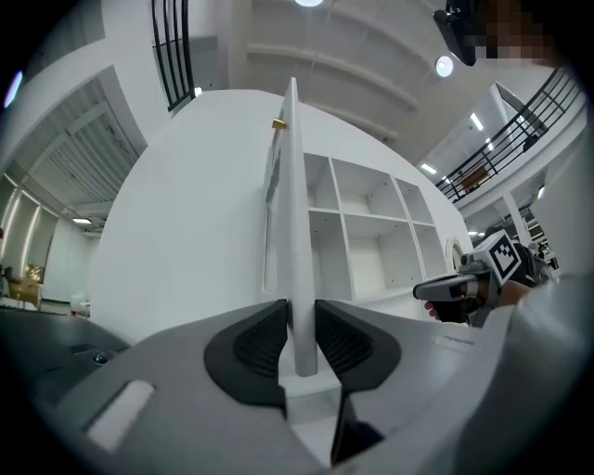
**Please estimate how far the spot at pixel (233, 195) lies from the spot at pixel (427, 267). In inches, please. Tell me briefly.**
Looks like 47.1 inches.

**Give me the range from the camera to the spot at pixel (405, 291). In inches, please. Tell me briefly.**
17.4 inches.

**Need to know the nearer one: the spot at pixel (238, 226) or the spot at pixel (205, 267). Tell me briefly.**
I'd say the spot at pixel (205, 267).

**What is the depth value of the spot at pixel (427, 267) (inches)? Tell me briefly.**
I'd say 26.5 inches.

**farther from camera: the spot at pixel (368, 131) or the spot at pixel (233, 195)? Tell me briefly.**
Probably the spot at pixel (368, 131).

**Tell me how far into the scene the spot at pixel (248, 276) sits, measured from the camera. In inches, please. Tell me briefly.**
It's 21.8 inches away.

